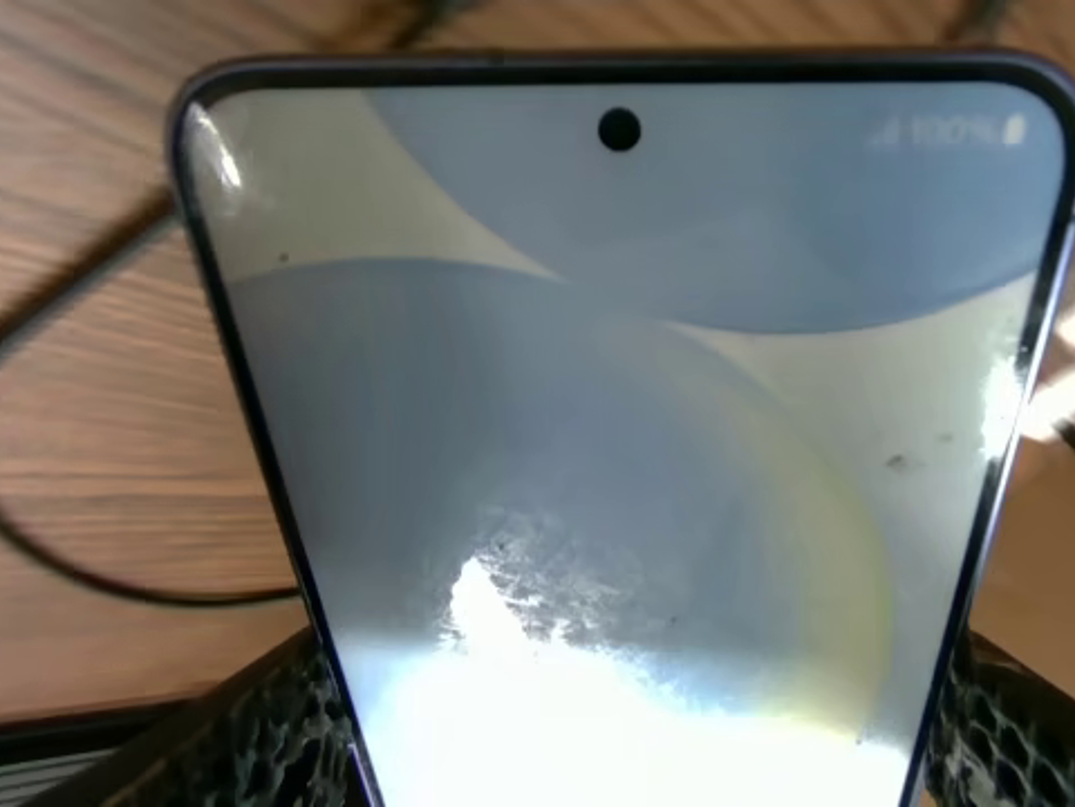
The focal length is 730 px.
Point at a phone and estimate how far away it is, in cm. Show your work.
Location: (628, 404)
Opposite edges: (251, 431), (1017, 427)
Span in pixels = √((1017 − 251)² + (431 − 427)²) = 766 px
Actual span ≈ 7.7 cm
Depth = focal length × actual span ÷ span in pixels = 730 × 7.7 ÷ 766 = 7.3 cm
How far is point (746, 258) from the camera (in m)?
0.06
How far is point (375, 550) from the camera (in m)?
0.08
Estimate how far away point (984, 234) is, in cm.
6.2
